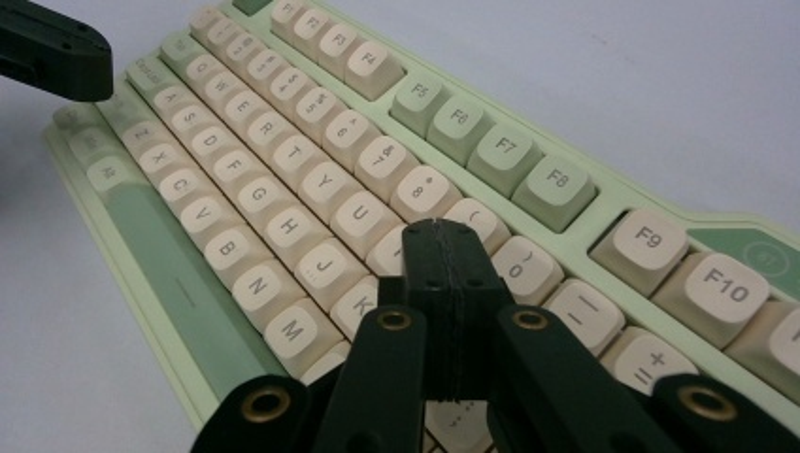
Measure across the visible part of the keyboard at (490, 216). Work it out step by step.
True span ≈ 23.3 cm
Endpoints: (80, 210), (767, 221)
Span in pixels = √((767 − 80)² + (221 − 210)²) = 687 px
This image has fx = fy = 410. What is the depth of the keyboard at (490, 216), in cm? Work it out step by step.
Depth = focal length × true span ÷ span in pixels = 410 × 23.3 ÷ 687 = 13.9 cm
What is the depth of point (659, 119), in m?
0.169
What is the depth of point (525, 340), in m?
0.061
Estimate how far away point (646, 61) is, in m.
0.187
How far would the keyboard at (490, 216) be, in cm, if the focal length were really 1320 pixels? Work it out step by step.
Depth = focal length × true span ÷ span in pixels = 1320 × 23.3 ÷ 687 = 44.8 cm
